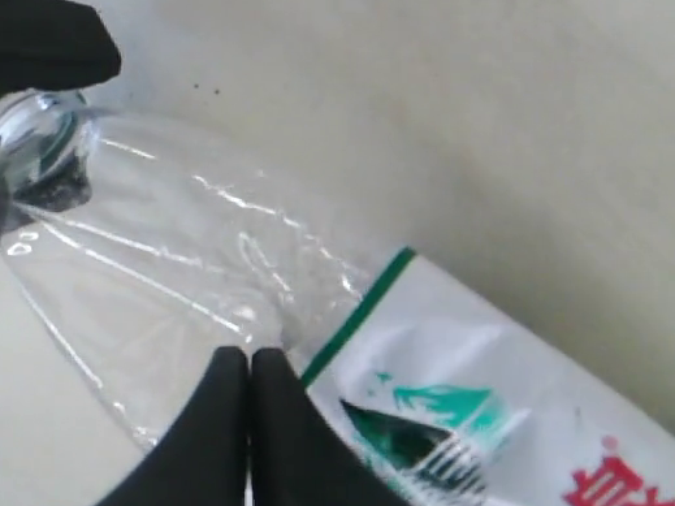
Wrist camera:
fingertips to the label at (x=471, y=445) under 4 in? yes
